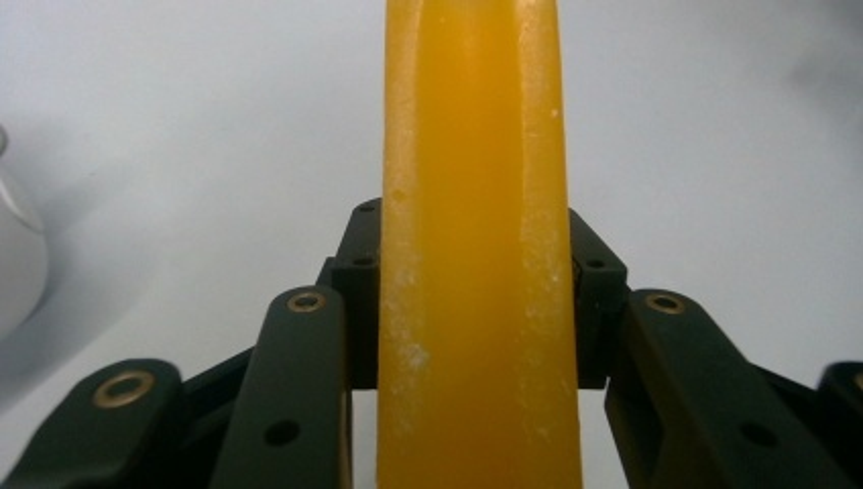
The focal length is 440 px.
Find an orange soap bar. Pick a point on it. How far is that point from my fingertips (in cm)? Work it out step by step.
Where the fingertips would meet: at (451, 225), depth ≈ 10.8 cm
Orange soap bar: at (477, 386), depth ≈ 7.0 cm
Ahead = object depth - fingertip depth = 7.0 - 10.8 = -3.8 cm
Right of the fingertips ≈ 0.3 cm
Down from the fingertips ≈ 2.7 cm
Total distance = √(ahead² + right² + down²) = √((-3.8)² + 0.3² + 2.7²) = 4.7 cm
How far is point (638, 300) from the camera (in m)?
0.077
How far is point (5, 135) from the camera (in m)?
0.171
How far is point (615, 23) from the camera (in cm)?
27.9
